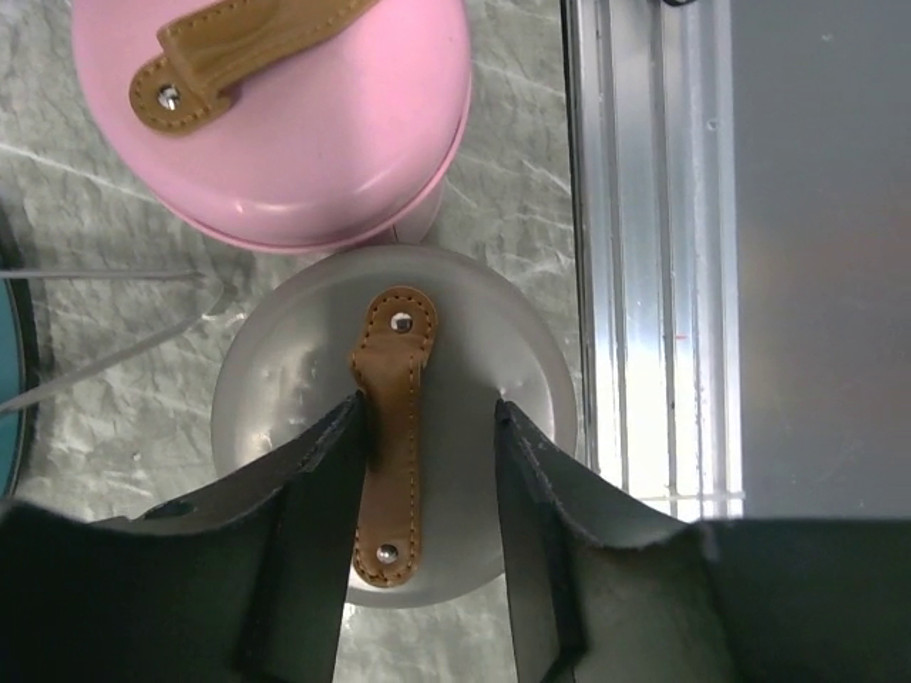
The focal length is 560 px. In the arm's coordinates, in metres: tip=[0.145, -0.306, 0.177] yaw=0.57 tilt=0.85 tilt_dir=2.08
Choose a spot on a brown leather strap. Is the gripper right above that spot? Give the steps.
Brown leather strap: pixel (390, 356)
Where the gripper would land: (431, 411)
Offset right in the picture: about -0.010 m
Offset up in the picture: about 0.015 m
Picture right, in the arm's axes = (cos(yaw), sin(yaw)) = (cos(0.57), sin(0.57)) = (0.842, 0.540)
Picture up, in the arm's axes = (-sin(yaw), cos(yaw)) = (-0.540, 0.842)
Move = offset right * picture right + offset up * picture up = -0.010 * (0.842, 0.540) + 0.015 * (-0.540, 0.842) = (-0.017, 0.007) m
Target = tip + move = (0.145, -0.306) + (-0.017, 0.007) = (0.128, -0.299) m
Length of the move = sqrt((-0.017)^2 + 0.007^2) = 0.018 m
Lined up (within 0.02 m)? 0.018 < 0.02, so yes
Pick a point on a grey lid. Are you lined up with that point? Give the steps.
Grey lid: pixel (286, 376)
Where the gripper would land: (431, 411)
Offset right in the picture: about -0.039 m
Offset up in the picture: about 0.008 m
Picture right, in the arm's axes = (cos(yaw), sin(yaw)) = (cos(0.57), sin(0.57)) = (0.842, 0.540)
Picture up, in the arm's axes = (-sin(yaw), cos(yaw)) = (-0.540, 0.842)
Move = offset right * picture right + offset up * picture up = -0.039 * (0.842, 0.540) + 0.008 * (-0.540, 0.842) = (-0.037, -0.014) m
Target = tip + move = (0.145, -0.306) + (-0.037, -0.014) = (0.108, -0.320) m
Length of the move = sqrt((-0.037)^2 + (-0.014)^2) = 0.040 m
Lined up (within 0.02 m)? 0.040 >= 0.02, so no
